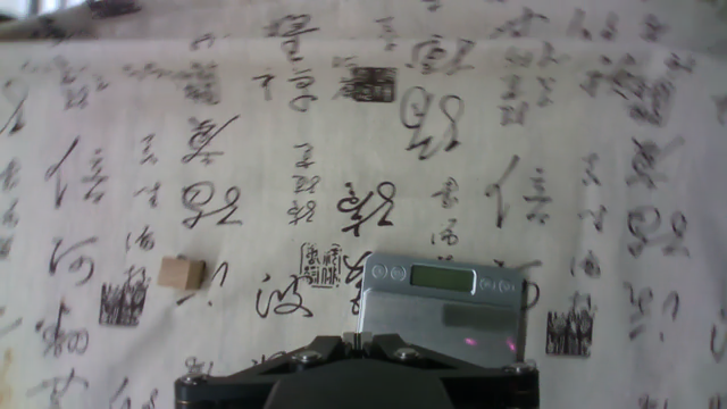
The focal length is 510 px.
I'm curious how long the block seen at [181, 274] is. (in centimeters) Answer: 2.8 cm
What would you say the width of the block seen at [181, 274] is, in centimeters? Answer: 1.9 cm
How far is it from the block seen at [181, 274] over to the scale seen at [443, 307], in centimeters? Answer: 17.1 cm
